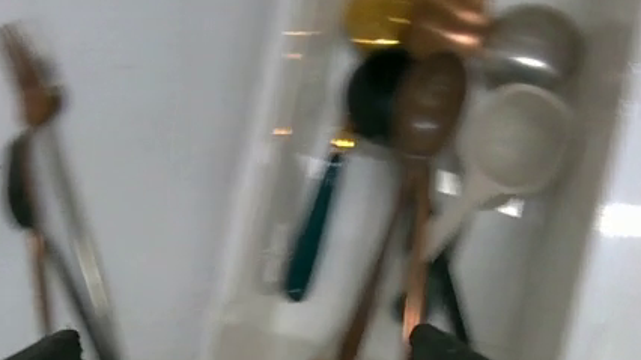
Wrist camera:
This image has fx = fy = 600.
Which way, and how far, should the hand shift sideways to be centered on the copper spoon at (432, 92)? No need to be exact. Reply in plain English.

Should be 0.08 m to the right.

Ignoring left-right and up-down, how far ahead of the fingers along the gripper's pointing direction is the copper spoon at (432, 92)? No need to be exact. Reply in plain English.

The copper spoon at (432, 92) is 0.15 m ahead.

